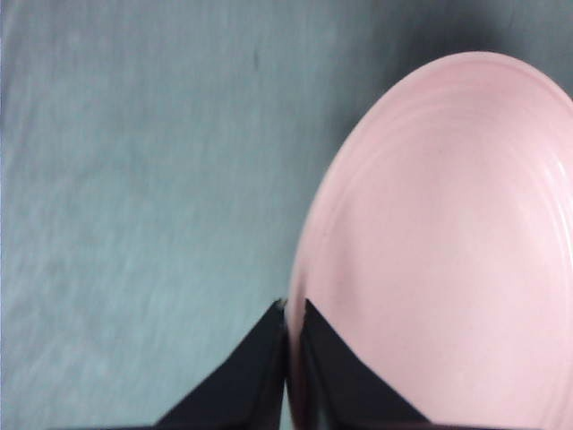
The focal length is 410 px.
How far is the surface at (466, 407) away from the surface at (151, 299)? Report lengths in centimeters.

around 32.2 cm

How far is the surface at (193, 128) away from the pink plate near (448, 243)? Report lengths in centimeters.

around 30.6 cm

How far is the surface at (165, 51) away from the surface at (391, 73)? Report lengths in centimeters.

around 23.6 cm

How far is the surface at (216, 321) away from the surface at (153, 127)? Report lengths in centimeters.

around 21.0 cm

